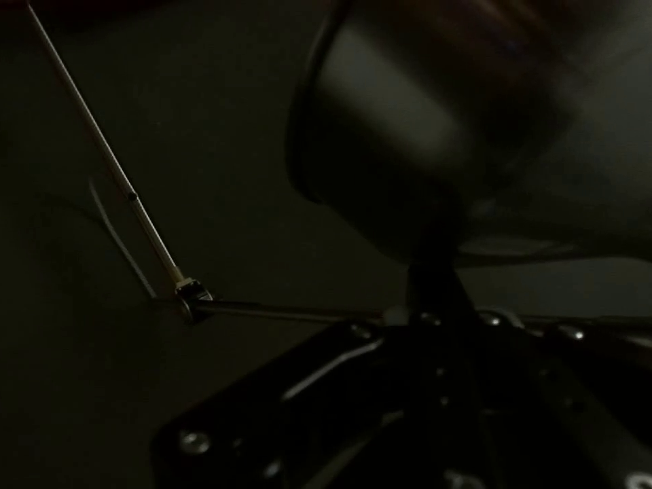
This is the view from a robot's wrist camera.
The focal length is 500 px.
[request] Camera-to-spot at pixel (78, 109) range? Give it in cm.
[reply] 70.8
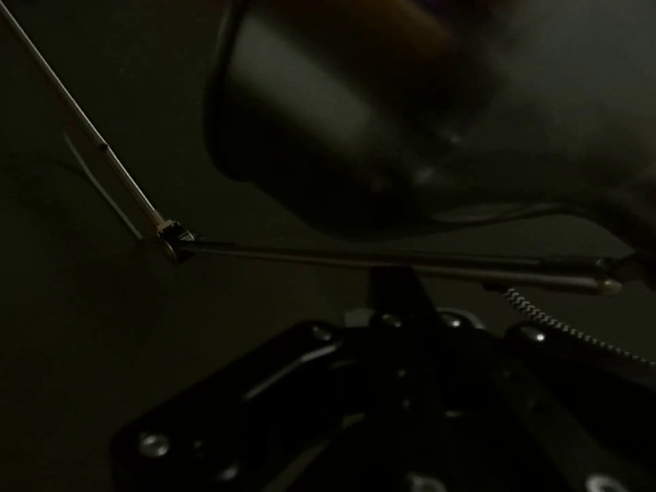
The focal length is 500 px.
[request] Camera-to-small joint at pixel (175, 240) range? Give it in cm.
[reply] 63.4
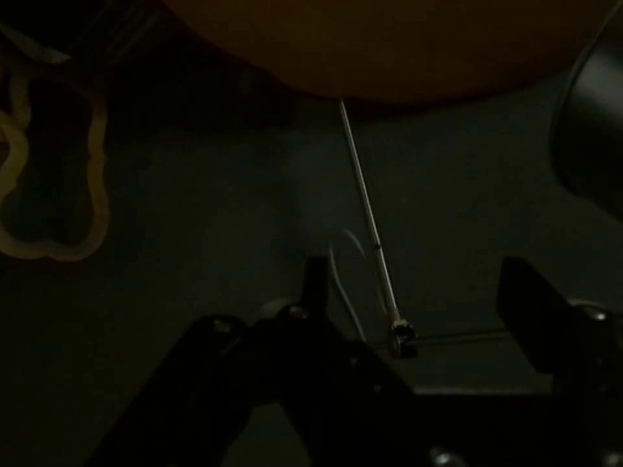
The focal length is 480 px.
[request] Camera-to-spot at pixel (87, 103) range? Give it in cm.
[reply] 107.1
